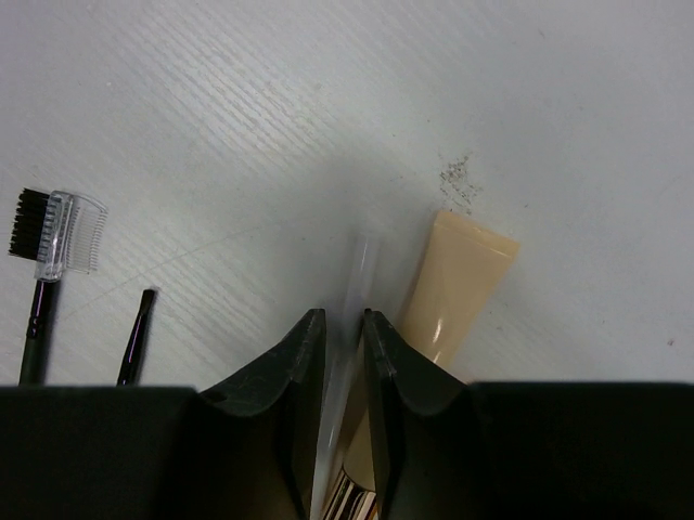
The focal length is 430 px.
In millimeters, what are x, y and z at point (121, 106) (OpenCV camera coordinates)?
(-69, -47, 132)

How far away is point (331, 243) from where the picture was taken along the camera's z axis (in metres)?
0.145

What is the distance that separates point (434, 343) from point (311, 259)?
5.3 cm

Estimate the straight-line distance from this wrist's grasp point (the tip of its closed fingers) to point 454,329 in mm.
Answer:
40

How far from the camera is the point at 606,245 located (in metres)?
0.153

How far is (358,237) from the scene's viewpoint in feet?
0.477

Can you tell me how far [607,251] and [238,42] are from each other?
14.6 cm

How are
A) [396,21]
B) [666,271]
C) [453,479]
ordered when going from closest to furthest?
[453,479] < [396,21] < [666,271]

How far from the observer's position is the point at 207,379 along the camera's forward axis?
0.149m

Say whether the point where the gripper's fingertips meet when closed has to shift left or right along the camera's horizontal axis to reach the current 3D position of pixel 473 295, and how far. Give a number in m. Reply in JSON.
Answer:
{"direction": "right", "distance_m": 0.046}

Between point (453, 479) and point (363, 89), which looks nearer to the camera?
point (453, 479)

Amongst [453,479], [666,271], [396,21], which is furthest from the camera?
[666,271]

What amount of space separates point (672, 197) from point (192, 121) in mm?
169

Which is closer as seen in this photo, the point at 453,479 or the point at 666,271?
the point at 453,479

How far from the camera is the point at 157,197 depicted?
138 mm

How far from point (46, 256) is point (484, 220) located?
0.145 m

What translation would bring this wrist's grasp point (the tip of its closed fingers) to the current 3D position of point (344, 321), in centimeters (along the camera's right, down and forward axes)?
(0.0, 0.1, 0.1)

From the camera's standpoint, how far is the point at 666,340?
162 millimetres

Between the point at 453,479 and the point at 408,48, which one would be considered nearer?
the point at 453,479

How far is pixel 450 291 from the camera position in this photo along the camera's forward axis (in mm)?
149

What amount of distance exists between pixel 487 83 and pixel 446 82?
0.014 m

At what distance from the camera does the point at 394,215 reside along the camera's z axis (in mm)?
145

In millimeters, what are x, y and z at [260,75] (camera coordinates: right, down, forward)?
(-26, -58, 134)

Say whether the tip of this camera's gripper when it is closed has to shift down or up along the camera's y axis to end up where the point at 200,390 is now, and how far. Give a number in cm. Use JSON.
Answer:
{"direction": "down", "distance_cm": 2.6}

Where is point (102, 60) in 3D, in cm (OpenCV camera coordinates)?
(-7.4, -6.1, 13.0)

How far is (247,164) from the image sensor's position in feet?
0.454

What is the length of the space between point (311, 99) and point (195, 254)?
6.3 cm
